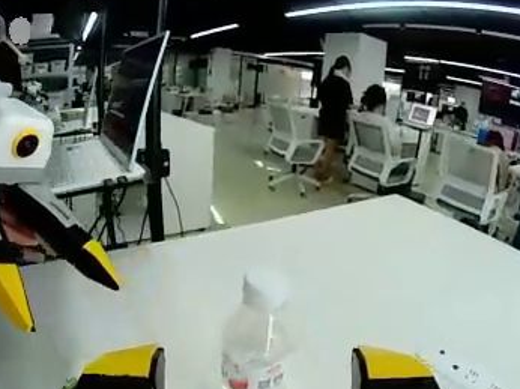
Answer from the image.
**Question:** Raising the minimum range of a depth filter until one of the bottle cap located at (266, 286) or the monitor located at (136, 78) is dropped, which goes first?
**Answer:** The bottle cap.

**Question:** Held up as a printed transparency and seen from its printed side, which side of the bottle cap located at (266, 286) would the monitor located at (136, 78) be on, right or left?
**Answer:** Left.

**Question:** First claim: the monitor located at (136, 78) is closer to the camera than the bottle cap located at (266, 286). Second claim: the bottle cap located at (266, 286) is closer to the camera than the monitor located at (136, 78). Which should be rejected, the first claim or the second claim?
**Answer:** The first claim.

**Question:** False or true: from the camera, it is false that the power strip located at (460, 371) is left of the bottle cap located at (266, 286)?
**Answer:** True.

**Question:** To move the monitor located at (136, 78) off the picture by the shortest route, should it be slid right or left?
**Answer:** Left.

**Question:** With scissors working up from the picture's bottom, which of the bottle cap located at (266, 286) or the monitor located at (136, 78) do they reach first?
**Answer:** The bottle cap.

